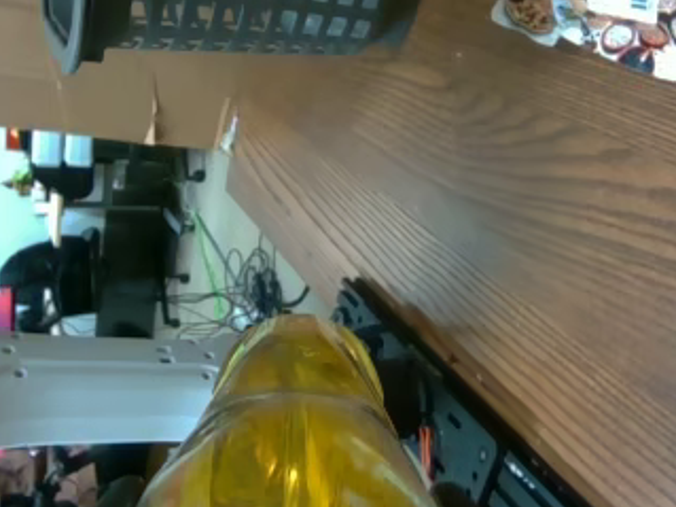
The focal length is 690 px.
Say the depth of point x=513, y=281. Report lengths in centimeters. about 48.1 cm
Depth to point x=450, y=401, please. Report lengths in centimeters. about 50.7 cm
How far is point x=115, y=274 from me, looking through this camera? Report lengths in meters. about 3.505 m
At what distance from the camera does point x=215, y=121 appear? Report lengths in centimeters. about 96.6 cm
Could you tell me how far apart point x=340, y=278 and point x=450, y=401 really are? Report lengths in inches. about 8.8 in
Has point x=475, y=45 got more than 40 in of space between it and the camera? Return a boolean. false
